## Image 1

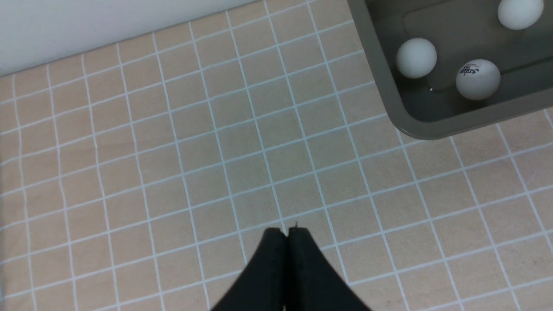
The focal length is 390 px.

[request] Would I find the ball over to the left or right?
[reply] right
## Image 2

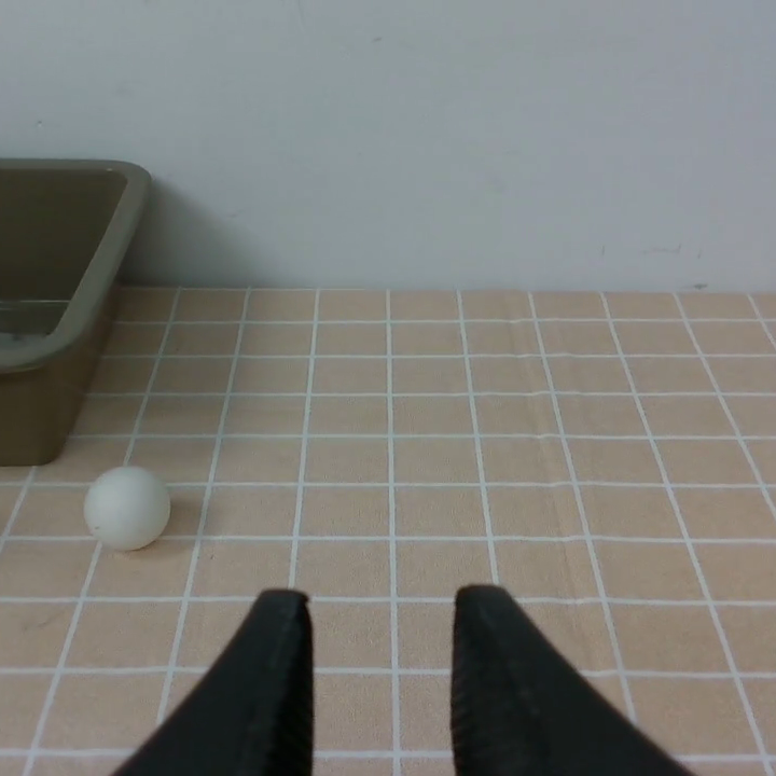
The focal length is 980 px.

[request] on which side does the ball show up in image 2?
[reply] left
